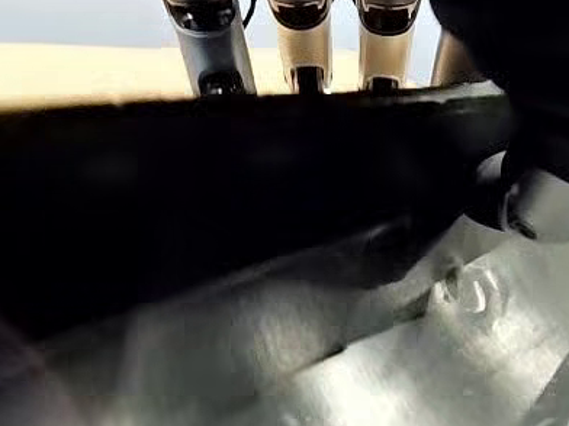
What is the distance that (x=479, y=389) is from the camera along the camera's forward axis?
5.63 inches

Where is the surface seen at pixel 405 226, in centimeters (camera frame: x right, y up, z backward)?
(3.5, -0.4, -12.6)

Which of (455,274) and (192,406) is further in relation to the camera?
(455,274)

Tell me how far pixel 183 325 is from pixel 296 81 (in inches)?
3.73

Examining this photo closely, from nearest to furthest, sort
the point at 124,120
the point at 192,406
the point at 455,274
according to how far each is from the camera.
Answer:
1. the point at 124,120
2. the point at 192,406
3. the point at 455,274

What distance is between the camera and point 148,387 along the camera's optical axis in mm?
104

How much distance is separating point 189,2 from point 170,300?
7.2 cm

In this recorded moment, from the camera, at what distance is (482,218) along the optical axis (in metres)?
0.125

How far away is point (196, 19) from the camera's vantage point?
12.0cm

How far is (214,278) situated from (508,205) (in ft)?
0.234

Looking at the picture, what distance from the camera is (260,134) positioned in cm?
8.8

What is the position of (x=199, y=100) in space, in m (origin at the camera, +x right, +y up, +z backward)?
(-0.015, 0.020, -0.084)

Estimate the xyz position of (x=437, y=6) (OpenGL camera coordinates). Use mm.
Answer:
(22, 30, -64)

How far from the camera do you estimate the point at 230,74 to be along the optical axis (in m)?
0.134

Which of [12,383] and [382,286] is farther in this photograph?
[382,286]

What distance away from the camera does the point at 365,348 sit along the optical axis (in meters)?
0.140

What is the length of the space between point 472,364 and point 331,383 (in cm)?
5.4

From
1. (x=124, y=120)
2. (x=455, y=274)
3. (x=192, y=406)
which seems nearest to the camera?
(x=124, y=120)

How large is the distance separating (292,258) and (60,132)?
0.198ft

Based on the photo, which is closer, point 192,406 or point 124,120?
point 124,120

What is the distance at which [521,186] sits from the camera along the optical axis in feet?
0.313

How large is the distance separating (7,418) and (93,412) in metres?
0.015

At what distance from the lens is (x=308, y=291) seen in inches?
4.71
